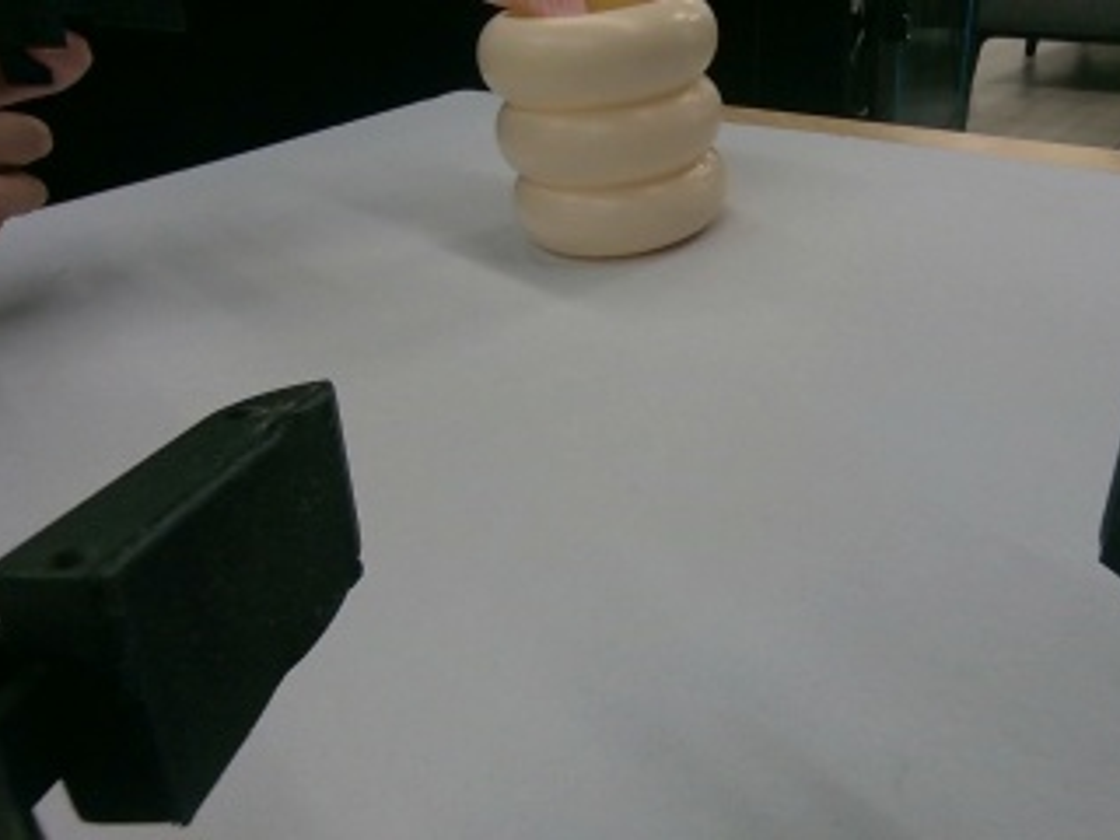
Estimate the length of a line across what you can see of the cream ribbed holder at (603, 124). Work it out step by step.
True size ≈ 9.5 cm
Edge pixels: (498, 132), (719, 122)
Size in the image = √((719 − 498)² + (132 − 122)²) = 221 px
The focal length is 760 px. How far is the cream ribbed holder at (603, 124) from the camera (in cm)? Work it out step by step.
Depth = focal length × true size ÷ size in the image = 760 × 9.5 ÷ 221 = 32.7 cm
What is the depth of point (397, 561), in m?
0.200
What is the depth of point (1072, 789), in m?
0.133
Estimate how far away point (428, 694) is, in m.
0.165
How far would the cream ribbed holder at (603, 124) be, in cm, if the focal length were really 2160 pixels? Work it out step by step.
Depth = focal length × true size ÷ size in the image = 2160 × 9.5 ÷ 221 = 92.9 cm
